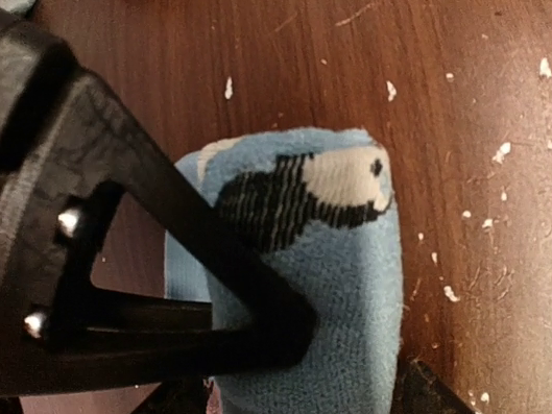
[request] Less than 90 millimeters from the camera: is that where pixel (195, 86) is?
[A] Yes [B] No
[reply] [B]
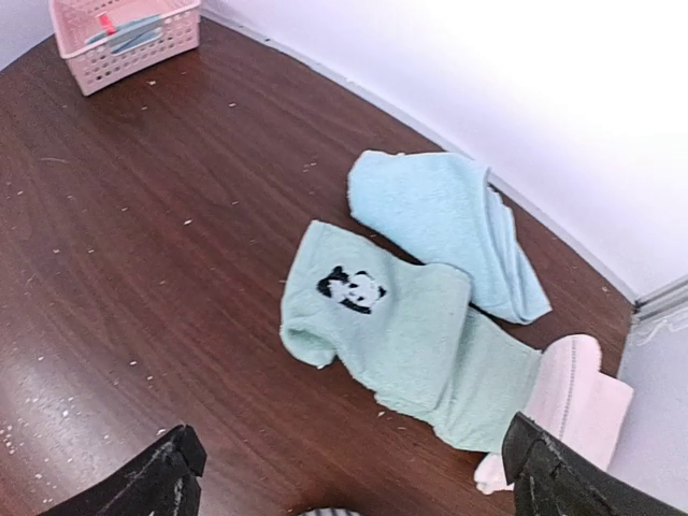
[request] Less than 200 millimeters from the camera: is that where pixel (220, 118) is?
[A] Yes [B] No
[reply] [B]
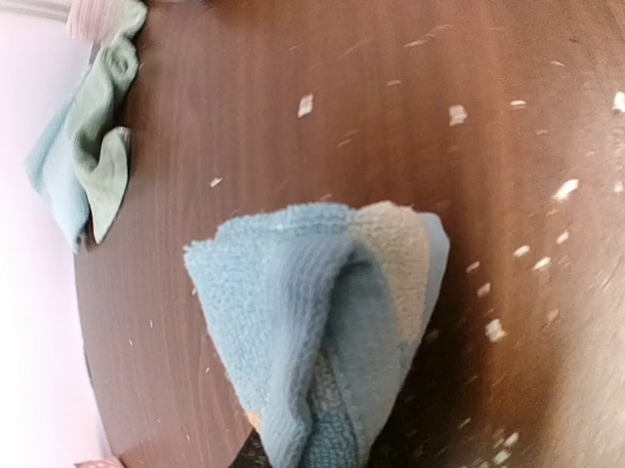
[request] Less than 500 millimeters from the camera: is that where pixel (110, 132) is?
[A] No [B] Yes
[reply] [B]
